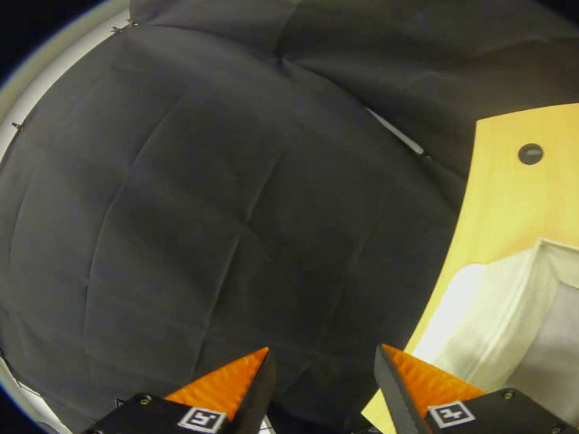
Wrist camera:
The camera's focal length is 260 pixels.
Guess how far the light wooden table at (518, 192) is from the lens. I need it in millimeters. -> I'd estimate 316 mm.
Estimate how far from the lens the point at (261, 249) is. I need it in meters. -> Looks like 0.728 m.
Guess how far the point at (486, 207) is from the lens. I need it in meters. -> I'd say 0.378 m.
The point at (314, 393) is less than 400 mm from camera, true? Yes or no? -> no
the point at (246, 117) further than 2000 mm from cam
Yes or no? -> no
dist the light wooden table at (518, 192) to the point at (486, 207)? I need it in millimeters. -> Estimated: 77 mm.
